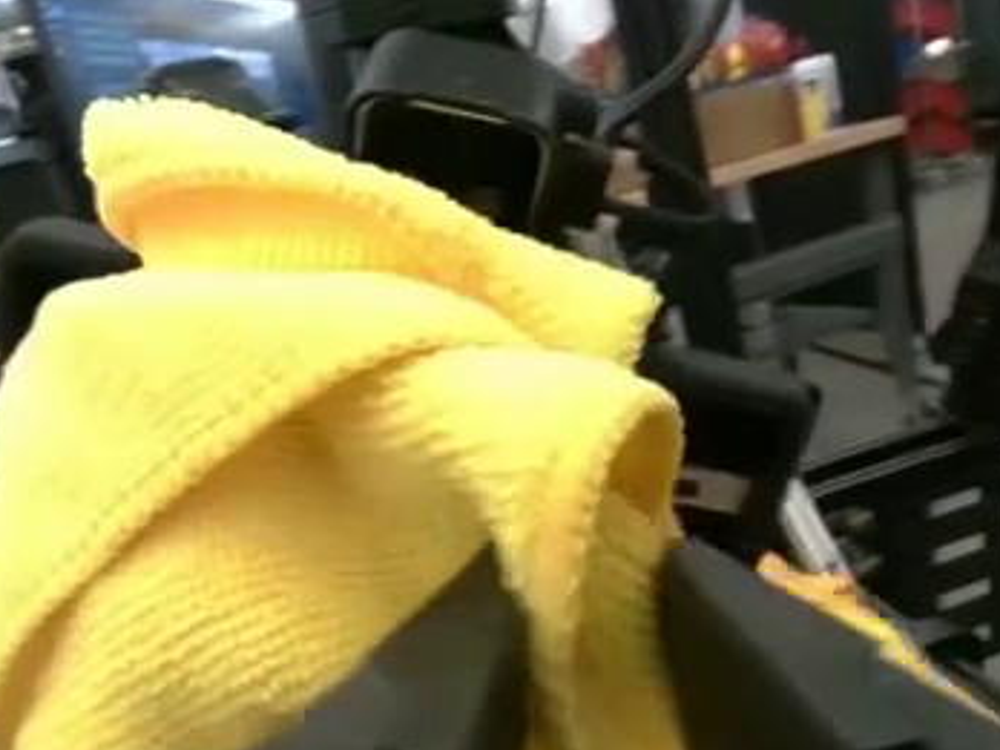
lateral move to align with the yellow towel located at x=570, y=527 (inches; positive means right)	-0.2
